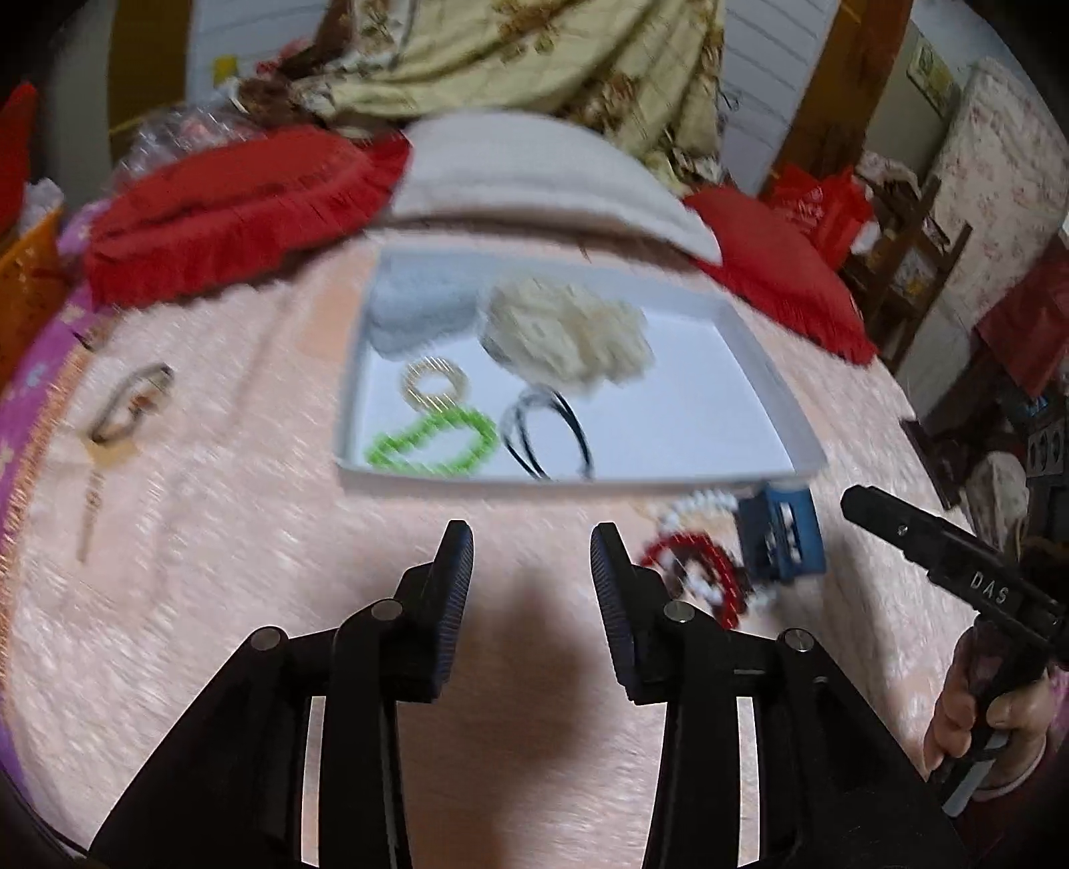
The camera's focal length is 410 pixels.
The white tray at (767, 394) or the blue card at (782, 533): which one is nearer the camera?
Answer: the blue card
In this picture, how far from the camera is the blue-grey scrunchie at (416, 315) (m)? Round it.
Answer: 0.25 m
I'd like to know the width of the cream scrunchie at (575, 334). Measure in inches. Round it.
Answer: 5 in
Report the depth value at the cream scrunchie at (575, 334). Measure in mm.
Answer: 264 mm
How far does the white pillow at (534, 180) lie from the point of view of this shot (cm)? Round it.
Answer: 36 cm
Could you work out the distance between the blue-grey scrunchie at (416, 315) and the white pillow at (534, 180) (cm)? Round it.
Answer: 23 cm
